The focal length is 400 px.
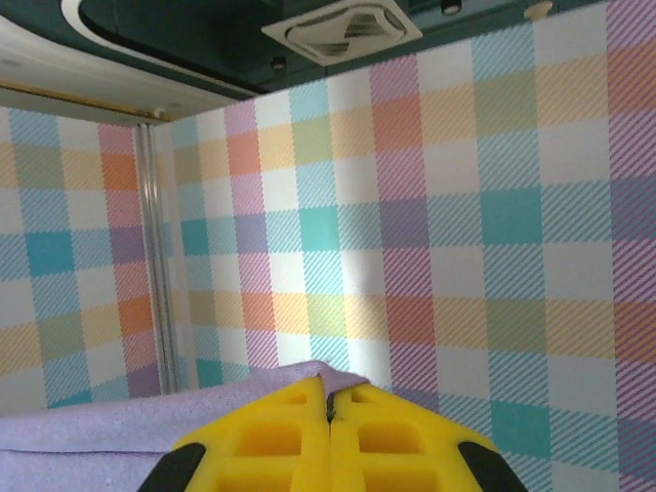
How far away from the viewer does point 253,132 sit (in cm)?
85.4

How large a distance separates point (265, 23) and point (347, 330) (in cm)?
274.8

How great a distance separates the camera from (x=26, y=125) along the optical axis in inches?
30.95

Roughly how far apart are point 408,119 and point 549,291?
0.359 meters

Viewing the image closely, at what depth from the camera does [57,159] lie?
0.835 m

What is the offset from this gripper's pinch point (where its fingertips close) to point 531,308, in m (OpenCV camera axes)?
(0.325, 0.060, 0.534)

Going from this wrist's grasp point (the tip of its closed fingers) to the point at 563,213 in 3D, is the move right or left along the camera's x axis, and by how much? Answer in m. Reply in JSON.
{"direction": "right", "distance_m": 0.354}

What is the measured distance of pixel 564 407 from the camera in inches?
24.33

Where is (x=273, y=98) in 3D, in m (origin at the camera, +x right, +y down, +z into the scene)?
(-0.102, -0.303, 0.820)

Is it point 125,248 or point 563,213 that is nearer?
point 563,213

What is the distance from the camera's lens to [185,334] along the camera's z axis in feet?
3.360

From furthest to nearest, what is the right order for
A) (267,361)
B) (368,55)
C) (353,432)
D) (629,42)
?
(368,55), (267,361), (629,42), (353,432)

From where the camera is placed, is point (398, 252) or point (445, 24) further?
point (445, 24)

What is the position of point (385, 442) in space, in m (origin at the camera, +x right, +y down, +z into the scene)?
(0.011, 0.035, 0.073)

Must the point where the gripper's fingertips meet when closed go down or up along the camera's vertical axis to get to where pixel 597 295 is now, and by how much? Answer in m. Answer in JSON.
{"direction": "down", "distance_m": 0.035}

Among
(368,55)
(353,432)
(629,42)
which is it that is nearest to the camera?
(353,432)

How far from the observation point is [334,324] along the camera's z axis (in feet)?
2.643

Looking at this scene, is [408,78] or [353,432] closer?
[353,432]

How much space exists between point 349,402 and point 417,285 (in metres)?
0.657

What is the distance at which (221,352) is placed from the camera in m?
0.967

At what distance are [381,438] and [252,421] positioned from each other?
2.3 cm

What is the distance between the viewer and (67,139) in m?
0.853

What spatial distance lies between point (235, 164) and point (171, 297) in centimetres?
39.5

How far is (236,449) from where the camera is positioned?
64 mm

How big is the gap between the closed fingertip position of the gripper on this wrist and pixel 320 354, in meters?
0.759

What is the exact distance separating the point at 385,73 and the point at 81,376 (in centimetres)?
87.4

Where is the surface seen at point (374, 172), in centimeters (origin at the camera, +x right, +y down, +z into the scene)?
(9.3, -13.6, 73.1)
